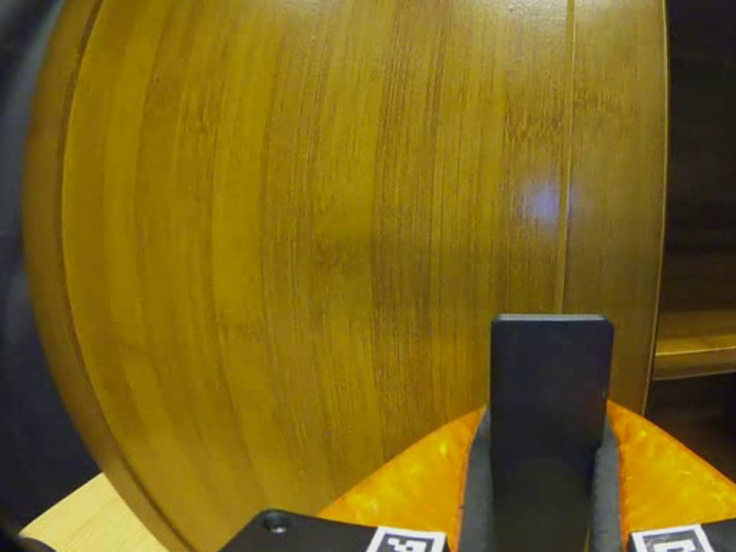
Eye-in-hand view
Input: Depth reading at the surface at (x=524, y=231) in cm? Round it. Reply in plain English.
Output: The surface at (x=524, y=231) lies at roughly 14 cm from the camera.
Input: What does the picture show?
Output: A close, wide-angle view of a glossy brown wooden panel, with a gripper with orange fingers and a flat black upright piece between them in front of it, and dark shelving at the right.
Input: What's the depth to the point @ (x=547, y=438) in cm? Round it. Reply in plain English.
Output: Relative to the camera, the point @ (x=547, y=438) sits at a depth of 11 cm.
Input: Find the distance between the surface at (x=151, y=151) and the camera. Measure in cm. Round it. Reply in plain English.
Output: The surface at (x=151, y=151) lies at roughly 17 cm from the camera.
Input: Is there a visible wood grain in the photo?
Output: Yes, wood grain is clearly visible.
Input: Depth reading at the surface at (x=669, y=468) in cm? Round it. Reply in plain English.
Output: Relative to the camera, the surface at (x=669, y=468) sits at a depth of 9 cm.
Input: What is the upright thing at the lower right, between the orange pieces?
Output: A flat black rectangular object
